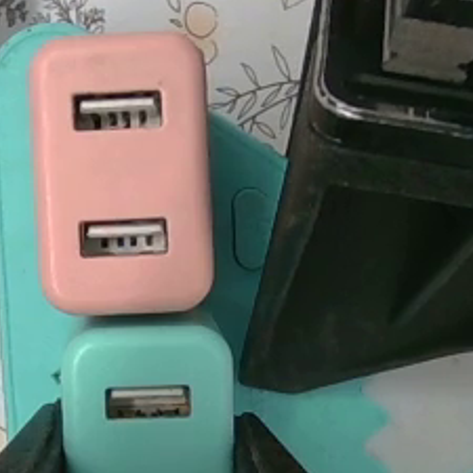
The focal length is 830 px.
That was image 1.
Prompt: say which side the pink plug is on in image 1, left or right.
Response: Left

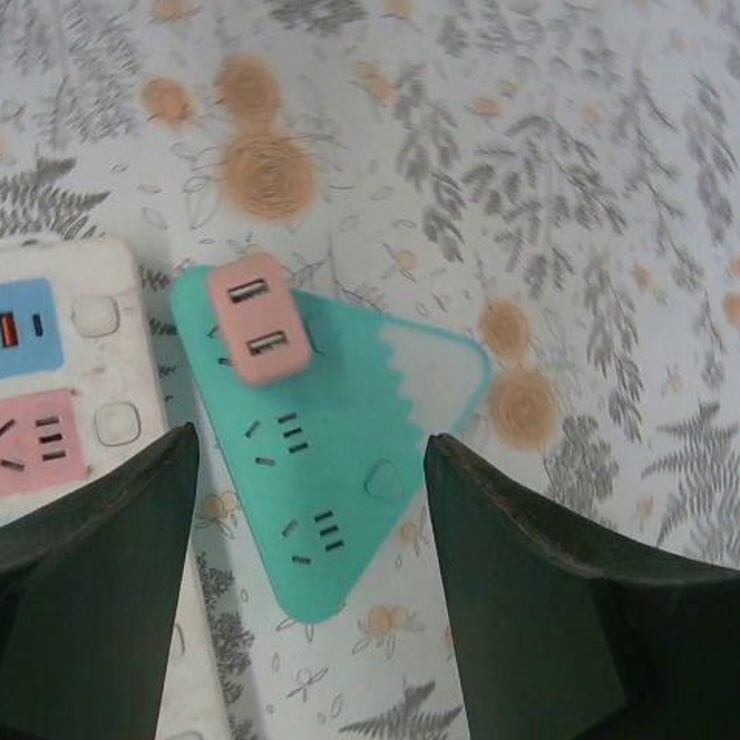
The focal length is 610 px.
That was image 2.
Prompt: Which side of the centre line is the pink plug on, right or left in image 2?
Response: Left

